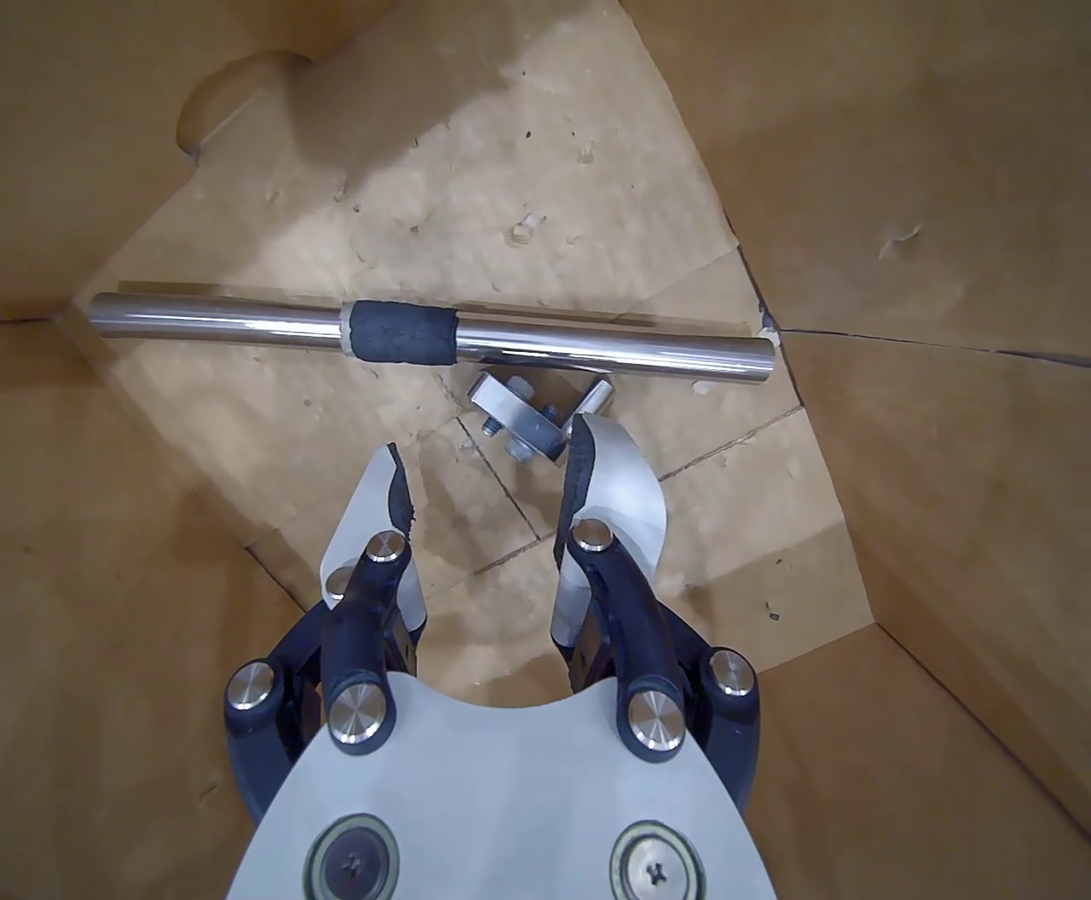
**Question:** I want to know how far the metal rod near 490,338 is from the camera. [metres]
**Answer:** 0.136 metres

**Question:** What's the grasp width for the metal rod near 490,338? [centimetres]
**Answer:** 1.6 centimetres

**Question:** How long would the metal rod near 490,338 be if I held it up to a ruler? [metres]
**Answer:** 0.109 metres

